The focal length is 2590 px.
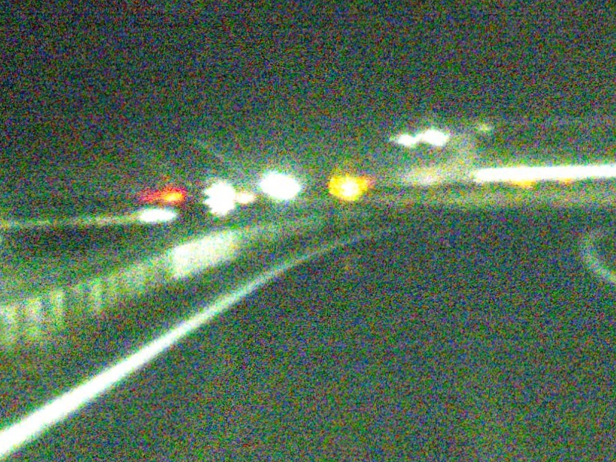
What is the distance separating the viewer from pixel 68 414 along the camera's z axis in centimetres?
1636

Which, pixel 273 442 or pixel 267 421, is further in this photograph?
pixel 267 421

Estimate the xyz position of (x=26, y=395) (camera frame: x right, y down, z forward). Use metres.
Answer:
(-1.98, 1.14, 18.36)

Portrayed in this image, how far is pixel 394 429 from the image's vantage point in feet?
52.1

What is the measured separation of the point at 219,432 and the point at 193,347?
788 cm

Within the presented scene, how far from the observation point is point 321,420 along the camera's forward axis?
16240 mm

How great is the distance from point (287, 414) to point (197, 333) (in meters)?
7.98

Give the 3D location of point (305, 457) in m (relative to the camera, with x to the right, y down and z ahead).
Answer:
(-0.01, 1.23, 14.21)

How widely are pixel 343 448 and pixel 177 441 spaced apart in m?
0.97

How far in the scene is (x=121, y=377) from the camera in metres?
19.1

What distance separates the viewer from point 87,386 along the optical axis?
19.2 meters

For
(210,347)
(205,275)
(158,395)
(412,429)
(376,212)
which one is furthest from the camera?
(376,212)

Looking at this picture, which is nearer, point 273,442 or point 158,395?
point 273,442

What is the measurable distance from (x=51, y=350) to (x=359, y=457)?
865 centimetres

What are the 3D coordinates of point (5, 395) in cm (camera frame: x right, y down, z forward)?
(-209, 113, 1808)

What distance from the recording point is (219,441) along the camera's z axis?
14966mm

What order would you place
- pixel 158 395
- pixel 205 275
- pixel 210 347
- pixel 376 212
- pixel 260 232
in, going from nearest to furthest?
pixel 158 395
pixel 210 347
pixel 205 275
pixel 260 232
pixel 376 212

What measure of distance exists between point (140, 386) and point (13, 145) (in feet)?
6.58

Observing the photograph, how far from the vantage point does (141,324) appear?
26246 millimetres

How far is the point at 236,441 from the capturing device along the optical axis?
14.9 metres

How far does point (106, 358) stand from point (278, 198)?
2079 centimetres

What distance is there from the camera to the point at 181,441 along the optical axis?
14836 mm

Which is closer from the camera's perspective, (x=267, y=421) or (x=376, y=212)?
(x=267, y=421)
